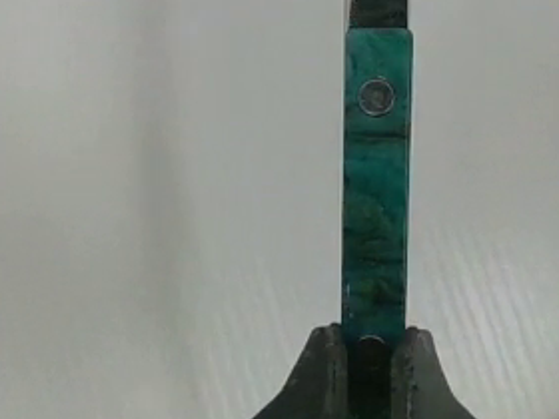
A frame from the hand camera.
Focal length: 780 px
### Point 354,260 vs point 30,232, which is nearer the lens?
point 354,260

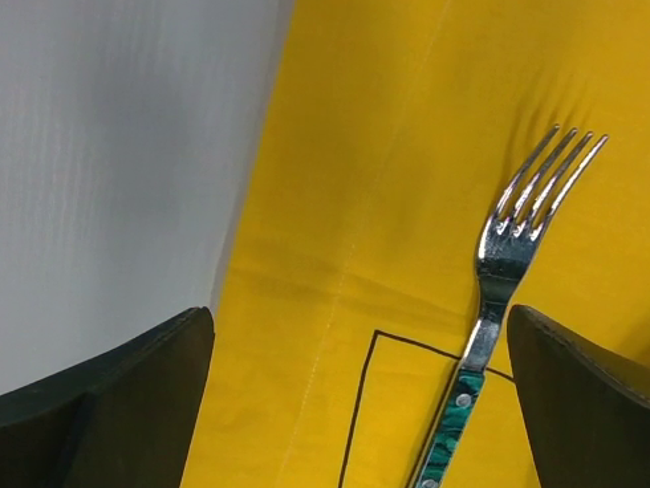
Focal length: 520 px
### Point 474,309 vs point 230,157, which is nearer the lens?
point 230,157

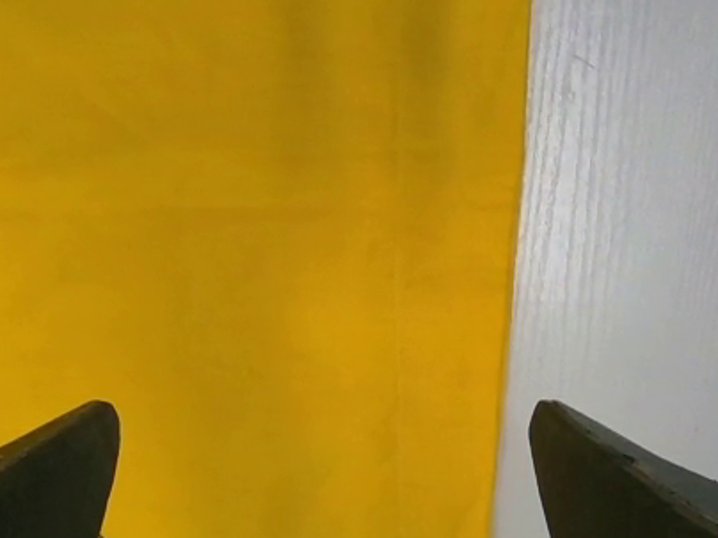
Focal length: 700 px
### Point 539,134 vs point 436,377, which is nearer the lens?
point 539,134

